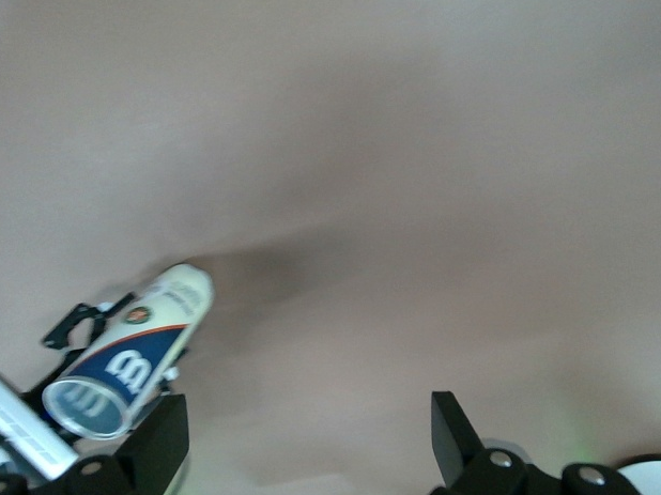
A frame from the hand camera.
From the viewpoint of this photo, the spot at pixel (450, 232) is 18.3 in away.
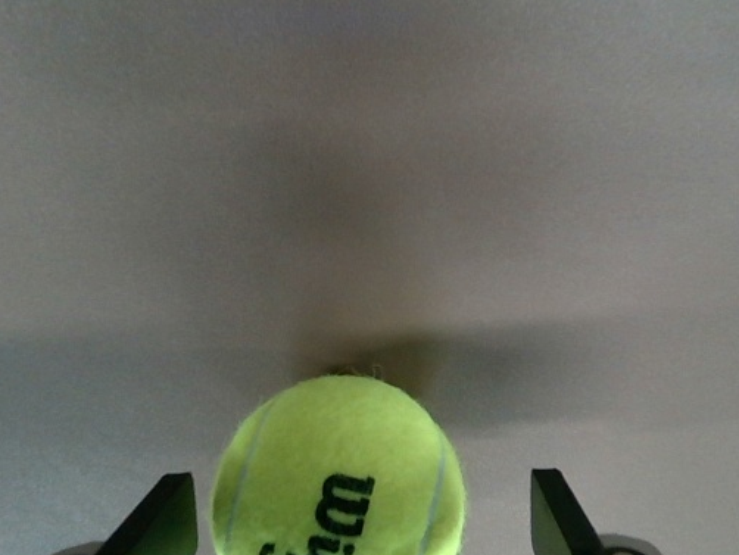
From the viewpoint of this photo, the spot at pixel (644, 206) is 5.8 in away.
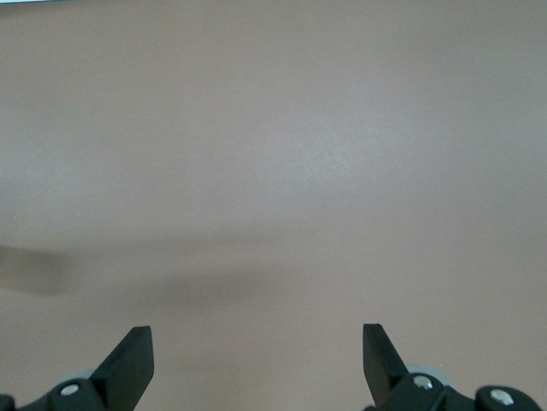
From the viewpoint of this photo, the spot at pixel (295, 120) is 24.8 in away.
